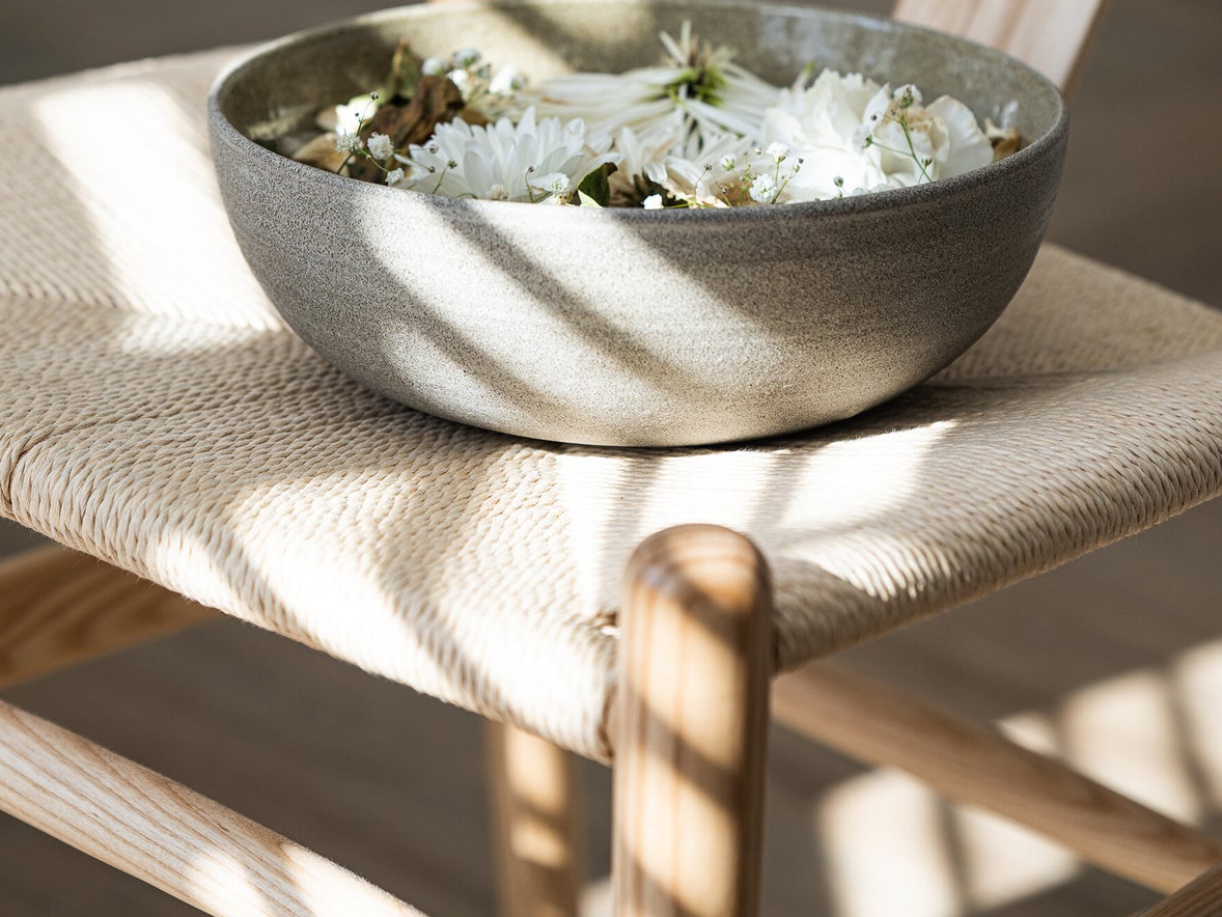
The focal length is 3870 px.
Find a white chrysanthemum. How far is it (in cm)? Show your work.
Location: (661, 104)
Edges: (542, 110), (773, 94)
Size in the image = √((773 - 542)² + (110 - 94)²) = 232 px
True size ≈ 7.0 cm
Depth = focal length × true size / size in the image = 3870 × 7.0 / 232 = 116.8 cm
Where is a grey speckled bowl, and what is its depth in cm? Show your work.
Location: (636, 272)
Edges: (231, 225), (1034, 245)
Size in the image = √((1034 - 231)² + (245 - 225)²) = 803 px
True size ≈ 21.9 cm
Depth = focal length × true size / size in the image = 3870 × 21.9 / 803 = 105.5 cm
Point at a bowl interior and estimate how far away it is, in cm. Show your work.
Location: (632, 45)
Edges: (254, 52), (1056, 92)
Size in the image = √((1056 - 254)² + (92 - 52)²) = 803 px
True size ≈ 25.5 cm
Depth = focal length × true size / size in the image = 3870 × 25.5 / 803 = 122.9 cm
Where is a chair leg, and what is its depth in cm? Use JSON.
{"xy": [535, 852], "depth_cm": 150.9}
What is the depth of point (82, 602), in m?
1.396
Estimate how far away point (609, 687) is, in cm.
94.9
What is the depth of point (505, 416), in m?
1.065
